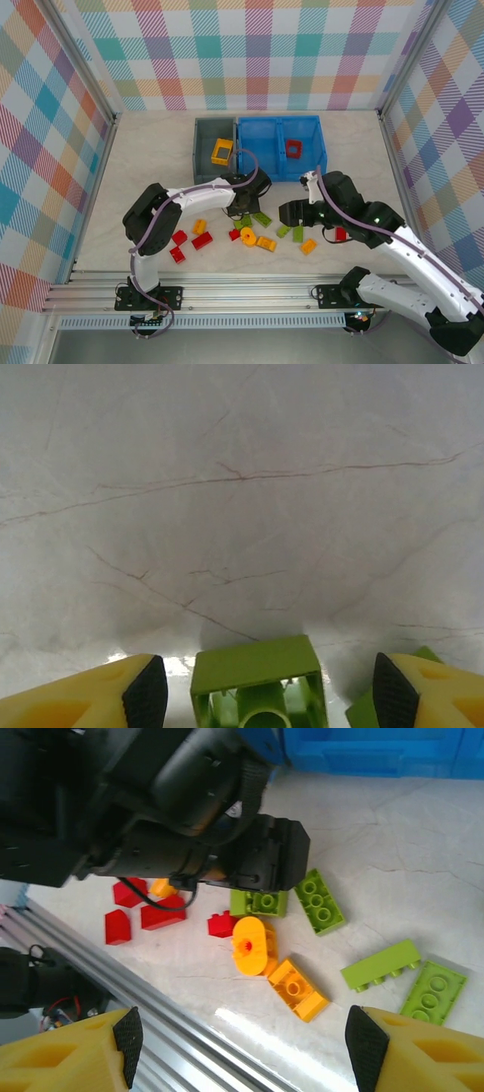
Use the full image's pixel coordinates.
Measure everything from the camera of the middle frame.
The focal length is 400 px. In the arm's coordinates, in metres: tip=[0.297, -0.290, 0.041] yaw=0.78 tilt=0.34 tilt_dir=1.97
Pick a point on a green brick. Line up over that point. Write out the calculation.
Green brick: at (257, 711)
Going straight down, the gripper lands at: (266, 660)
Offset right in the picture ≈ -0.003 m
Offset up in the picture ≈ -0.011 m
Picture right, in the arm's axes = (cos(yaw), sin(yaw)) = (cos(0.78), sin(0.78)) = (0.711, 0.703)
Picture up, in the arm's axes = (-sin(yaw), cos(yaw)) = (-0.703, 0.711)
Move = offset right × picture right + offset up × picture up = -0.003 × (0.711, 0.703) + (-0.011) × (-0.703, 0.711) = (0.006, -0.010) m
New position = tip + move = (0.297, -0.290) + (0.006, -0.010) = (0.303, -0.300) m
Distance to move = √(0.006² + (-0.010)²) = 0.012 m
Lined up to begin with (within 0.02 m)? 0.012 < 0.02, so yes
